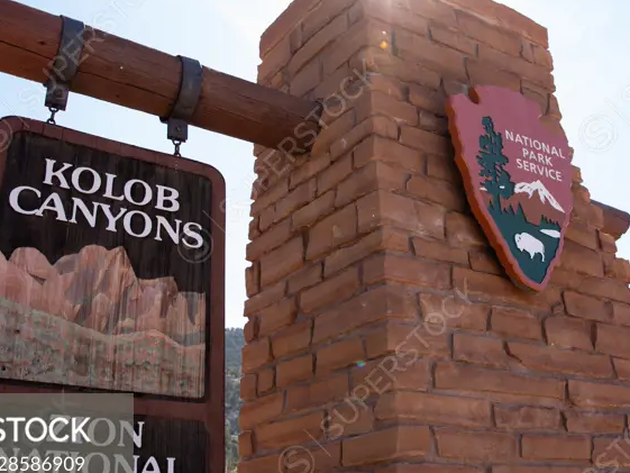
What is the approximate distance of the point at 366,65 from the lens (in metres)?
2.57

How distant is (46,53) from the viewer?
2390 mm

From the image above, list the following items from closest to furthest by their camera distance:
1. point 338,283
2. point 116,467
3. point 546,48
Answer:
1. point 116,467
2. point 338,283
3. point 546,48

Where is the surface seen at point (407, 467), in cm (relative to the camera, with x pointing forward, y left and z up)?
(198, -25, -63)

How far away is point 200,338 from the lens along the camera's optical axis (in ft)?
7.42

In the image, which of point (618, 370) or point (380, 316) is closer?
point (380, 316)

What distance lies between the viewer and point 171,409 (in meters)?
2.16

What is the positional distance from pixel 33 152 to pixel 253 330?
1.09 metres

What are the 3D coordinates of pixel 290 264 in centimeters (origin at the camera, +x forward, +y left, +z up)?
(273, 9, -10)

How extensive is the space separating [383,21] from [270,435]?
61.8 inches

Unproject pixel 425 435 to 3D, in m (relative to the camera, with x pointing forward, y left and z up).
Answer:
(2.05, -0.31, -0.56)

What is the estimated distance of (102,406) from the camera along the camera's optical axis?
207 centimetres

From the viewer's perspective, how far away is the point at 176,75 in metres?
2.57

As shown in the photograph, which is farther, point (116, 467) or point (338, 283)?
point (338, 283)

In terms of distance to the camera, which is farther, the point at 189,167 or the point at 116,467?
the point at 189,167

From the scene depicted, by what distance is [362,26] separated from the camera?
2.64m

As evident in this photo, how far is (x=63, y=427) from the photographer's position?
2001 mm

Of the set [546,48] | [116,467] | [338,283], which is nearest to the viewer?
[116,467]

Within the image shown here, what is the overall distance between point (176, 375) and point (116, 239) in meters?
0.44

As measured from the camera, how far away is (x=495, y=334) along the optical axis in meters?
2.37

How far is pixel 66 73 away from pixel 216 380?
1.11m

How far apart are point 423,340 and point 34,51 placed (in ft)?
5.08

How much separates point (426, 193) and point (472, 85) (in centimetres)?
60
